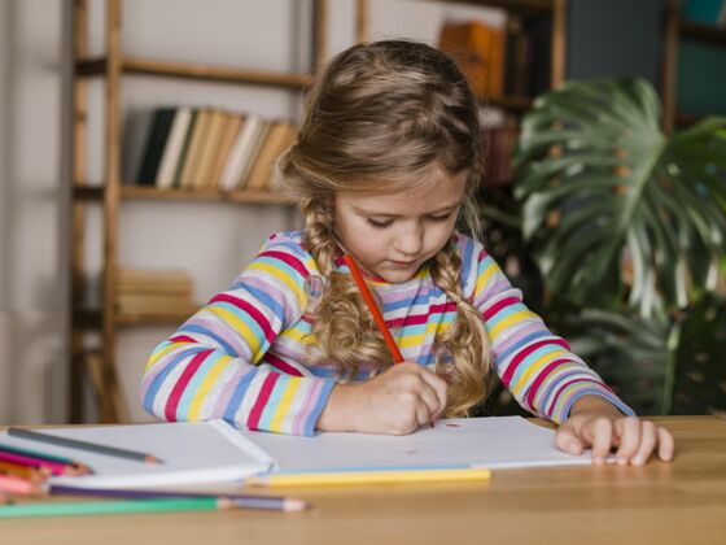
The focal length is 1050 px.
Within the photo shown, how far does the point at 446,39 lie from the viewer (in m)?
3.71

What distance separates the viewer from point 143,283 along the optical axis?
122 inches

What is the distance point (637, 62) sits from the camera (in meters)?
3.92

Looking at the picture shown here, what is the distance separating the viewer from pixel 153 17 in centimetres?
325

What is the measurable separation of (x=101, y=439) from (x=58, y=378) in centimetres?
243

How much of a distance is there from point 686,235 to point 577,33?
180cm

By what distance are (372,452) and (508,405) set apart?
164 cm

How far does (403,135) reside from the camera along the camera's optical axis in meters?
1.21

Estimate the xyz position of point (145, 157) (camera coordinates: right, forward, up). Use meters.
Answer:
(-0.64, 3.11, 0.34)

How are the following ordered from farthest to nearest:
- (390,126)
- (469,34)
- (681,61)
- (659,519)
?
(681,61) → (469,34) → (390,126) → (659,519)

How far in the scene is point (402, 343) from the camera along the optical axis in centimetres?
134

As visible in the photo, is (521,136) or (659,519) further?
(521,136)

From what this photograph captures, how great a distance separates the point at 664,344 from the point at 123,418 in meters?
1.54

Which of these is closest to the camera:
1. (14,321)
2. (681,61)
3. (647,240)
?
(647,240)

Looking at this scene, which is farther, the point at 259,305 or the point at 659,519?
the point at 259,305

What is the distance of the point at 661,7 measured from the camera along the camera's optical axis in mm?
3983

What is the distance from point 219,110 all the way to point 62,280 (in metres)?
0.69

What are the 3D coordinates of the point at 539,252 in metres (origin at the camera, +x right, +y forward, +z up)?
(0.39, 2.28, 0.04)

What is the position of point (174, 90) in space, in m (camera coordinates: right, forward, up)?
(-0.59, 3.30, 0.57)

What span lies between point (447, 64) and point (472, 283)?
0.29 meters

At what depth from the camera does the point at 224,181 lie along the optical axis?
3176 mm

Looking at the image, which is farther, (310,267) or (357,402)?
(310,267)

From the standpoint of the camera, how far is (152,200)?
331 cm
